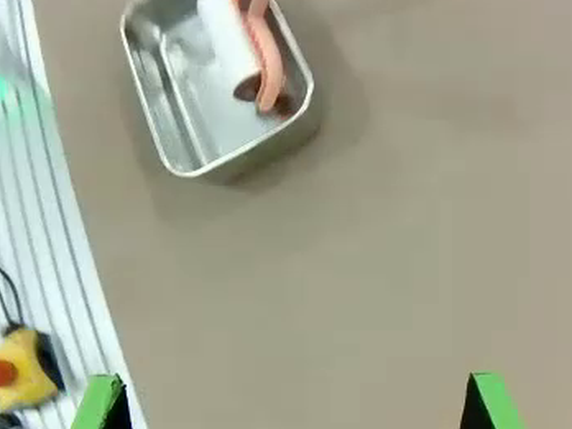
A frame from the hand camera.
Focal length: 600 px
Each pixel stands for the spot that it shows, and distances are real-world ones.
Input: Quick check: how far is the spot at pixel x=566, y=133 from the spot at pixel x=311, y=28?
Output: Just about 8.8 inches.
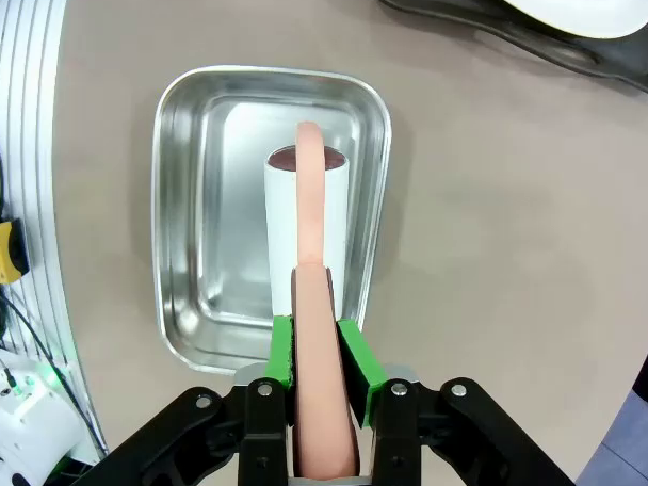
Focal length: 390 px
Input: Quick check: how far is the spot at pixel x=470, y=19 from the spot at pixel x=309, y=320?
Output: Just about 7.9 inches.
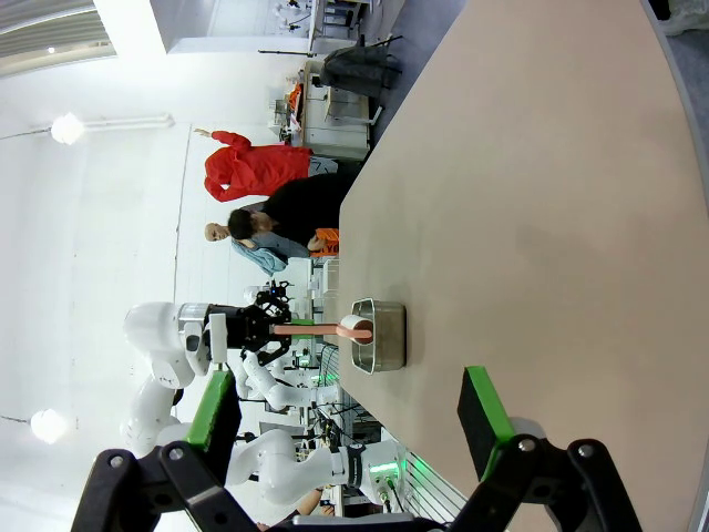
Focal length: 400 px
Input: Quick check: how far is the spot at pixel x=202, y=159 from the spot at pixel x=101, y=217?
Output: Just about 58.2 inches.
